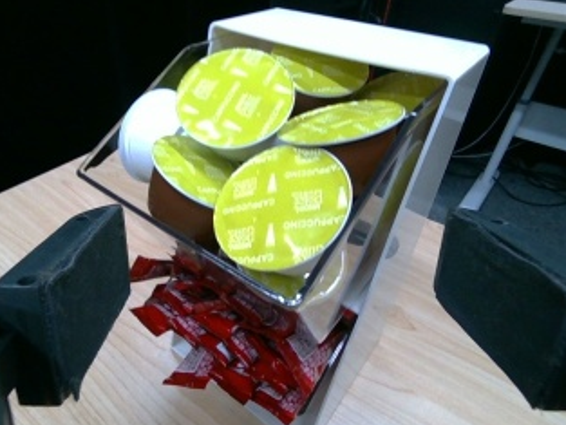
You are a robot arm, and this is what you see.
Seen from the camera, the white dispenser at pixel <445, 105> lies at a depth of 172 mm.
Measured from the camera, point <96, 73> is 1236 mm away.
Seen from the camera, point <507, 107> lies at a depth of 1760 mm.
